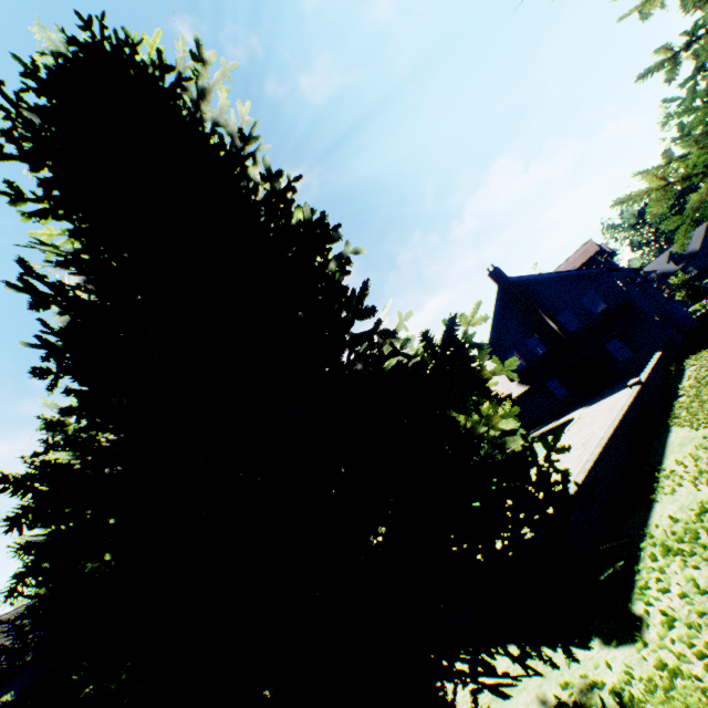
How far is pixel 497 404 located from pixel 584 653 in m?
4.17

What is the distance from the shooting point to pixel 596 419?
54.1 feet

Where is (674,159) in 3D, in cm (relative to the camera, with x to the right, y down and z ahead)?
(314, -190, 347)

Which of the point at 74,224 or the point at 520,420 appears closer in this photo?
the point at 74,224

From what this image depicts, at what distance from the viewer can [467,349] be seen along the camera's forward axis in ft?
11.0

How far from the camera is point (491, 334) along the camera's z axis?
3042 centimetres

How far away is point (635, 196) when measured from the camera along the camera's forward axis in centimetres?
297

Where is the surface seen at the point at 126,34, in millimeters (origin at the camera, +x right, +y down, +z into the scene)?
(-3384, -4751, 5270)

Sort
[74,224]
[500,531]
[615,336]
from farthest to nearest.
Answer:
[615,336] > [74,224] > [500,531]

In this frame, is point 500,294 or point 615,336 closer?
point 615,336

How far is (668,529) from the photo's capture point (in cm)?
539

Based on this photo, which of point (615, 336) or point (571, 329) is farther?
point (571, 329)

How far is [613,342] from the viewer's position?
987 inches

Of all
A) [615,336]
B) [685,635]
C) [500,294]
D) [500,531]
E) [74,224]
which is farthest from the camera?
[500,294]

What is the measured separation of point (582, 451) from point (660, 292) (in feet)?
119

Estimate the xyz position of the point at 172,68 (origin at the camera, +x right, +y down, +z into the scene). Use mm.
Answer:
(-2763, -4342, 5375)

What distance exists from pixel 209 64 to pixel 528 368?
29500 millimetres

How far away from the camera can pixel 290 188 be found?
4520 mm

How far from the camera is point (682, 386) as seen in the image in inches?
495

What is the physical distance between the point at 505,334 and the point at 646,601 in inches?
1095

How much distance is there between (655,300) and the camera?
3105cm

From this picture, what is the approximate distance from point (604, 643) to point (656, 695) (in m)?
1.04

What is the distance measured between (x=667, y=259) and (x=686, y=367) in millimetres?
71746
